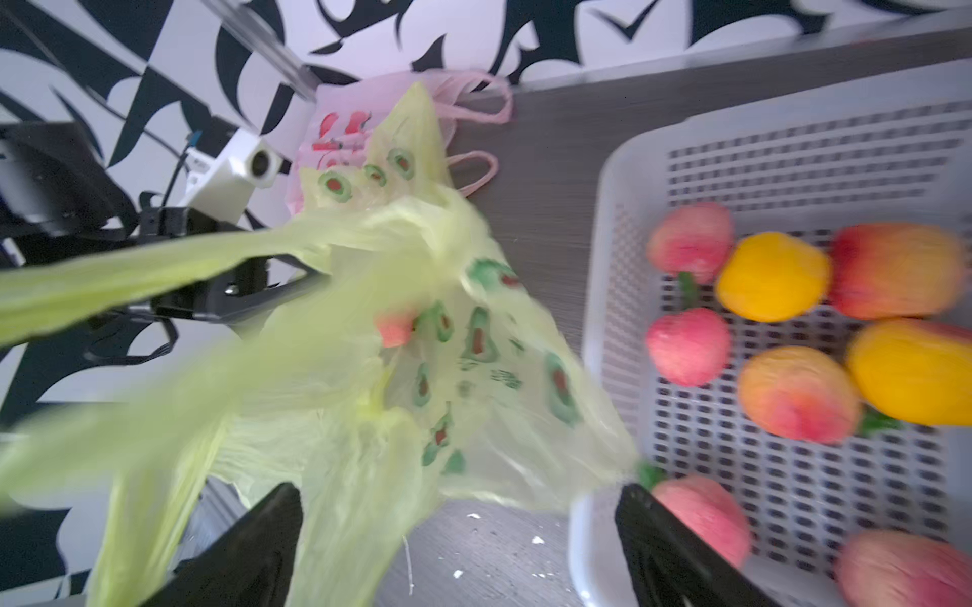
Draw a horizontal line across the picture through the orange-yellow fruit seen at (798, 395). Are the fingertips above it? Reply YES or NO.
NO.
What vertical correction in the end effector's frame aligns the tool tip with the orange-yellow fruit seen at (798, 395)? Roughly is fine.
The TCP, moving up or down in the gripper's own frame to center on the orange-yellow fruit seen at (798, 395), needs to go 7 centimeters down.
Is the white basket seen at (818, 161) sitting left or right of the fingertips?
Relative to my fingers, the white basket seen at (818, 161) is on my right.
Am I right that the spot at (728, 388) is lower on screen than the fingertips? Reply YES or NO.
NO.
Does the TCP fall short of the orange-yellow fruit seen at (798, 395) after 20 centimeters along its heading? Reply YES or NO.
NO
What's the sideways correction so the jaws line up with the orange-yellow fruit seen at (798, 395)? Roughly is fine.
The side offset from the fingertips to the orange-yellow fruit seen at (798, 395) works out to 22 centimeters to the right.
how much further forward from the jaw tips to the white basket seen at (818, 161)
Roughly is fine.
Moving straight along its axis, the tool tip reaches the level of the white basket seen at (818, 161) after 21 centimeters.
